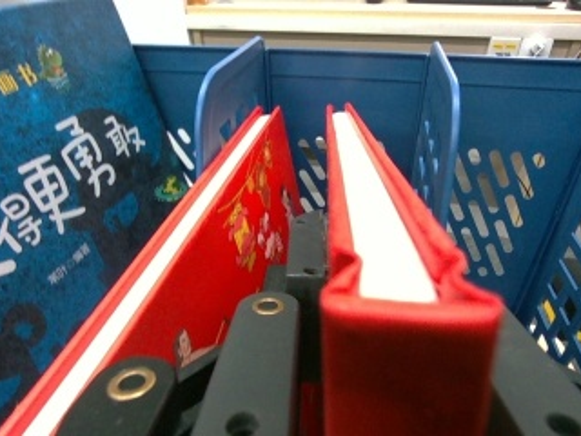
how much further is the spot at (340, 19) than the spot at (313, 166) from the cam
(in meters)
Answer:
approx. 0.936 m
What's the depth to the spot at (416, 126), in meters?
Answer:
approx. 0.198 m
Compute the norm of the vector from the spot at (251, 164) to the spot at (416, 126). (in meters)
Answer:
approx. 0.097 m
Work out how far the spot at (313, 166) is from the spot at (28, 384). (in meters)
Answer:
approx. 0.162 m
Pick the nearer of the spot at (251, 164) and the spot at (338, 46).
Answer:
the spot at (251, 164)
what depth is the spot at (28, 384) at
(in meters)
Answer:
approx. 0.147 m
